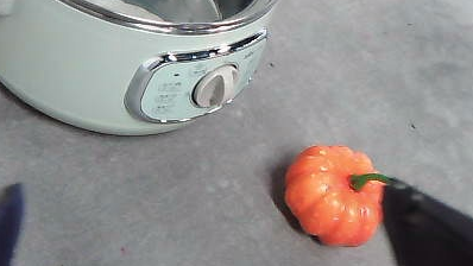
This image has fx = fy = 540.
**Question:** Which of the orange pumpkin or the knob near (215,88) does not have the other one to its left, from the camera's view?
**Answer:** the knob

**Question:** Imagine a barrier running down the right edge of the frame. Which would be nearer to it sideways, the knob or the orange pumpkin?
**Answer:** the orange pumpkin

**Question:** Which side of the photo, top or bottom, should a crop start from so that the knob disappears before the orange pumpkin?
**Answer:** top

